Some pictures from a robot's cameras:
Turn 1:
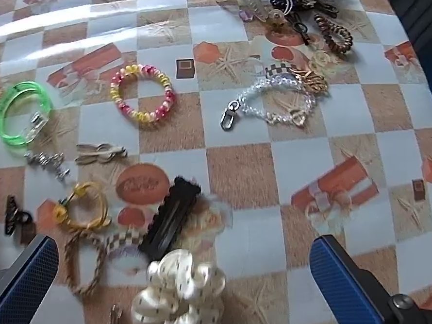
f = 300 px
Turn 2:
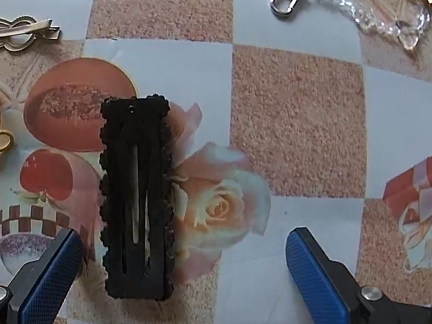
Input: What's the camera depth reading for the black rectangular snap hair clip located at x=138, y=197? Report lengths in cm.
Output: 11.4
